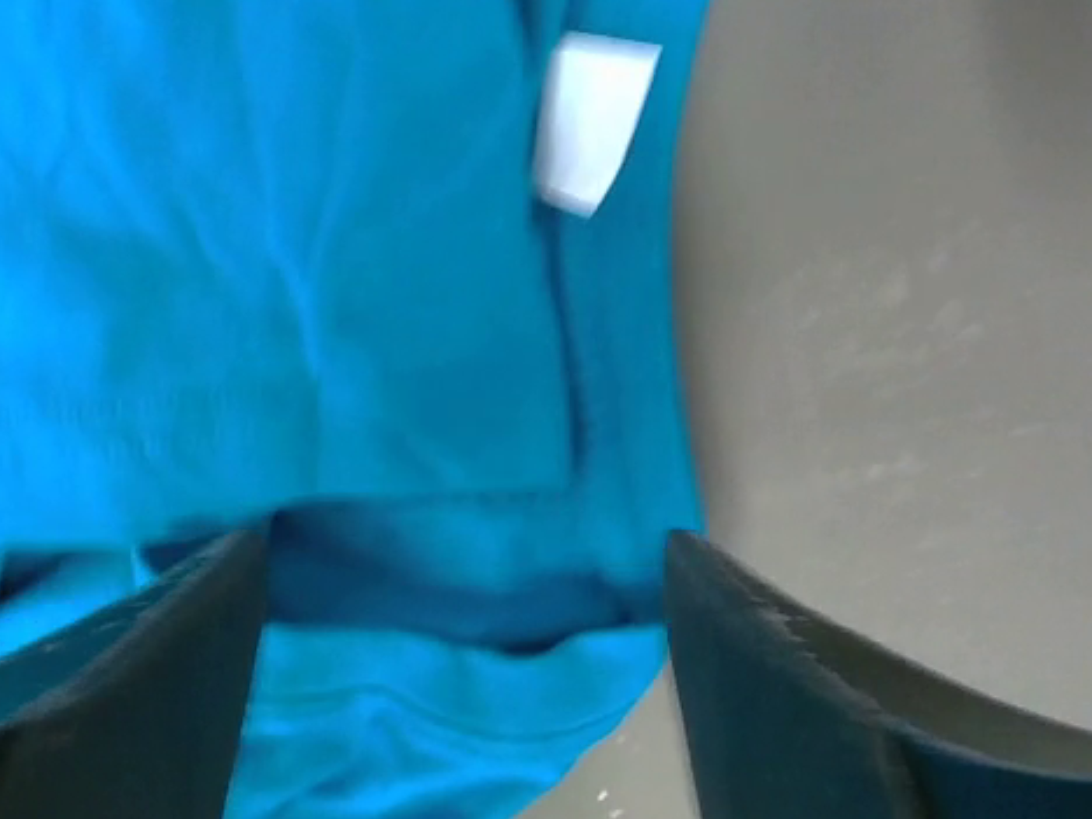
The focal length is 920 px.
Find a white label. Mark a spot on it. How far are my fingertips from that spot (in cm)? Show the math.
Where the fingertips would meet: pixel (462, 549), depth ≈ 14.9 cm
White label: pixel (591, 120), depth ≈ 15.8 cm
Forward = object depth - fingertip depth = 15.8 - 14.9 = 0.9 cm
Right of the fingertips ≈ 2.2 cm
Down from the fingertips ≈ -7.3 cm
Straight-line distance = √(forward² + right² + down²) = √(0.9² + 2.2² + (-7.3)²) = 7.7 cm
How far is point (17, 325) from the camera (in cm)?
17.2
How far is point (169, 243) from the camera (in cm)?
16.9
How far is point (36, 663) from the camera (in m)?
0.09
